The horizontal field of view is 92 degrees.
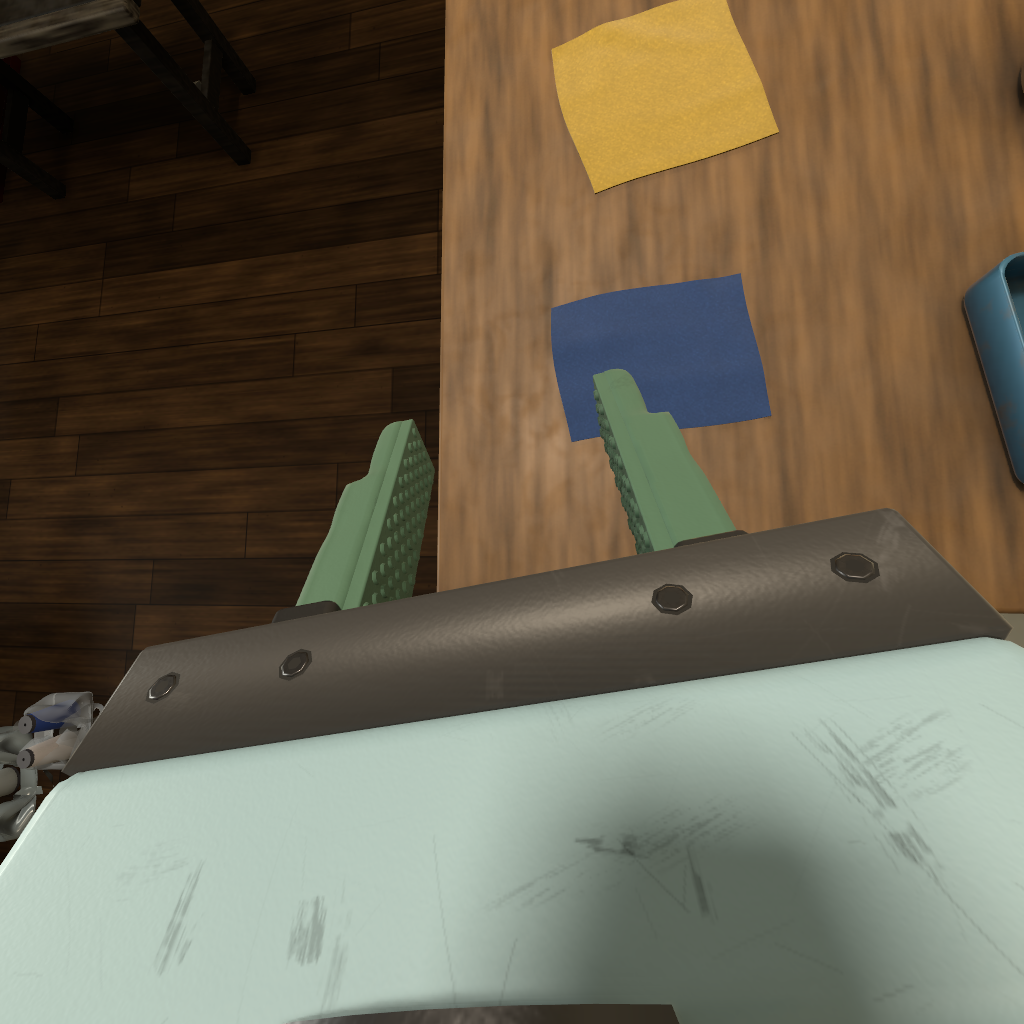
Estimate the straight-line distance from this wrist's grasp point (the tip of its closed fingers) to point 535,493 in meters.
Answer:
0.215

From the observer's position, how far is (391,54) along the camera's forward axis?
1.417 m

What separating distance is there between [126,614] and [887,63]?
1792 millimetres

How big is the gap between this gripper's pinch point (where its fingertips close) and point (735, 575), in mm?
101

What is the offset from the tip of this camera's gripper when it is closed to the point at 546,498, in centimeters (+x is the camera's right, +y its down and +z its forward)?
(2.7, 1.7, 21.2)

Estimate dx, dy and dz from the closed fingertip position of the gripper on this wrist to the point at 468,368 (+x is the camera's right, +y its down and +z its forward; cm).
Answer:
(-3.3, -8.7, 23.6)

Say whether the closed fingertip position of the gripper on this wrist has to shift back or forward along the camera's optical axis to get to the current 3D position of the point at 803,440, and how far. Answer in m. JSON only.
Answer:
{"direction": "forward", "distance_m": 0.183}

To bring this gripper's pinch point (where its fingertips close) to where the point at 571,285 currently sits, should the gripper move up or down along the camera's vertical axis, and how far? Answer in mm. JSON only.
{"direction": "up", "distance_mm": 149}

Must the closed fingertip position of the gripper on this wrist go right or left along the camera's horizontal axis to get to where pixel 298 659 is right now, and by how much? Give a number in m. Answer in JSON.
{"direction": "left", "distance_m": 0.028}

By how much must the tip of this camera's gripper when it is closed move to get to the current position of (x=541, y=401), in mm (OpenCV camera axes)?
(24, -57, 222)

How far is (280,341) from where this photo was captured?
1373 millimetres

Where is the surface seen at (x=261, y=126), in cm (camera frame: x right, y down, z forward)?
(-75.8, -116.6, 147.7)

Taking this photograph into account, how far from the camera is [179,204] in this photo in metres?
1.503

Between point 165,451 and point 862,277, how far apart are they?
1634 mm

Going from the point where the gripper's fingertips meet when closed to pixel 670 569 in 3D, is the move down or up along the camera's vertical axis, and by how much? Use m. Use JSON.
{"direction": "down", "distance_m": 0.034}

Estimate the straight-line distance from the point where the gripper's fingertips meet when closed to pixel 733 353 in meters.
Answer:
0.267

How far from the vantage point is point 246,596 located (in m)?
1.298

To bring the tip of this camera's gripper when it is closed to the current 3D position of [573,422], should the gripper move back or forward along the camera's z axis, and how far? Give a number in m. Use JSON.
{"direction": "forward", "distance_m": 0.213}

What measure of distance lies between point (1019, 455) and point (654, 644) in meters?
0.384

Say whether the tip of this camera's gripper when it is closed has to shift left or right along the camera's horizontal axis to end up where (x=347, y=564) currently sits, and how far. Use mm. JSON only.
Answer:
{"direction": "left", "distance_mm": 33}
